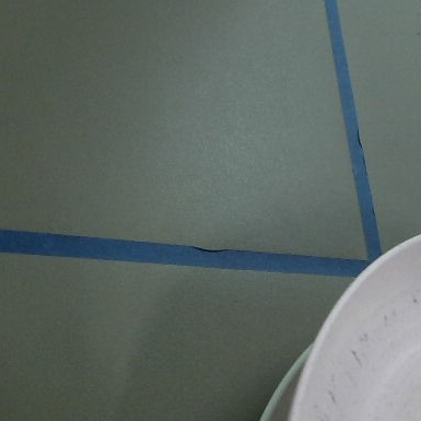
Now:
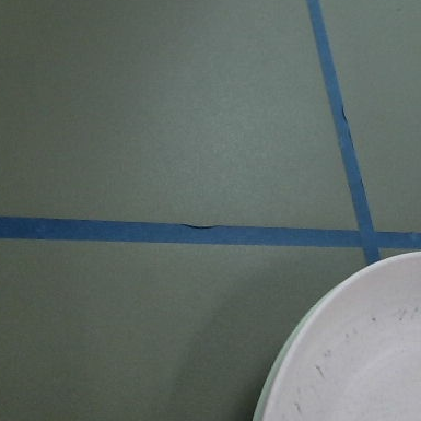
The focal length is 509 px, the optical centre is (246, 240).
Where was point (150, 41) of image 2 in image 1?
[169, 55]
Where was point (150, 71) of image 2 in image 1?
[167, 86]
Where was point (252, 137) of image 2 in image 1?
[266, 159]
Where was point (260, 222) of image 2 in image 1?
[270, 247]
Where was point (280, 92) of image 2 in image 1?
[297, 114]
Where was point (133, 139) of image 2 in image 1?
[147, 155]
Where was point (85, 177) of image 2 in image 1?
[96, 193]
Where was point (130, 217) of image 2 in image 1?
[139, 236]
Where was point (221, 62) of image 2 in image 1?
[239, 81]
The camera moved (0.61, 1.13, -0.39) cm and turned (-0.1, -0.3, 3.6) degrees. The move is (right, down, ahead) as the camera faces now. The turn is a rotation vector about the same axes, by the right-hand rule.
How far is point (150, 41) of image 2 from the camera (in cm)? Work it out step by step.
Match in image 1: (169, 55)
Lens distortion: small
Without the rotation = (169, 55) rotated by (0.1, 0.3, -3.6) degrees = (160, 59)
Parallax in y = 59 - 41 = 18 px
Pixels from centre = 59 - 240 = -181 px
Depth = (focal length * move down - pixels from centre * move ahead) / parallax = (509 * 1.13 - (-181) * (-0.39)) / 18 = (575.17 - 70.59) / 18 = 504.58 / 18 = 28.0 cm
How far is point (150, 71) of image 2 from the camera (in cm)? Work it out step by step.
Match in image 1: (167, 86)
Lens distortion: small
Without the rotation = (167, 86) rotated by (0.1, 0.3, -3.6) degrees = (160, 90)
Parallax in y = 90 - 71 = 19 px
Pixels from centre = 90 - 240 = -150 px
Depth = (focal length * move down - pixels from centre * move ahead) / parallax = (509 * 1.13 - (-150) * (-0.39)) / 19 = (575.17 - 58.5) / 19 = 516.67 / 19 = 27.2 cm
